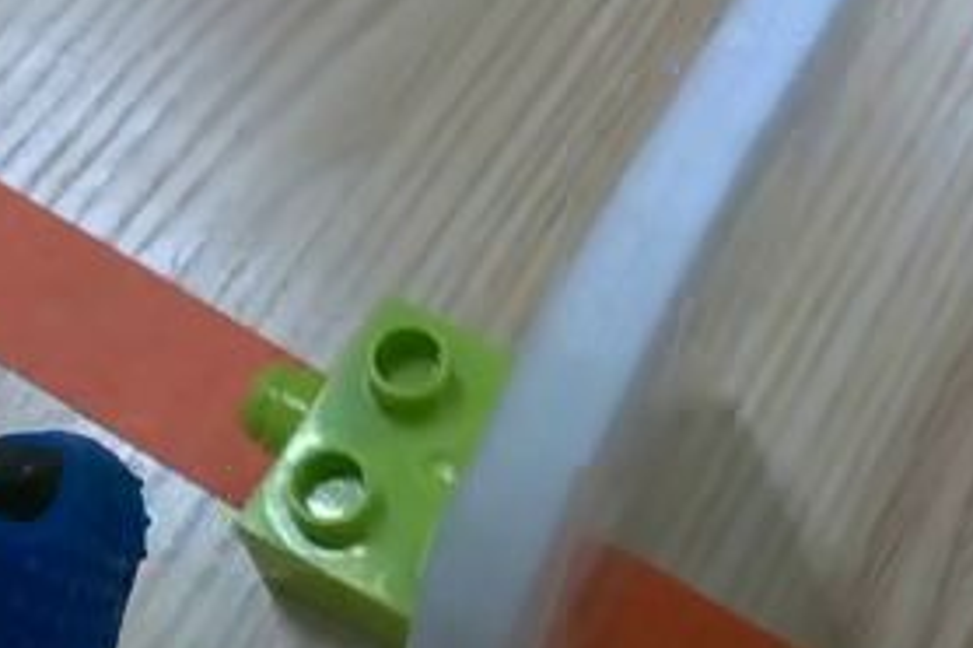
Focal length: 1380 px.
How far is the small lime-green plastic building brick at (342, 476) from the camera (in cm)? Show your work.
True size: about 3.5 cm
Edges: (297, 595), (409, 304)
Size in pixels = sqrt((409 - 297)^2 + (595 - 304)^2) = 312 px
Depth = focal length * true size / size in pixels = 1380 * 3.5 / 312 = 15.5 cm
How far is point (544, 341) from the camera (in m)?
0.077
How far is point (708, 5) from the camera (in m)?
0.197
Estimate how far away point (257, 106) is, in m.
0.186
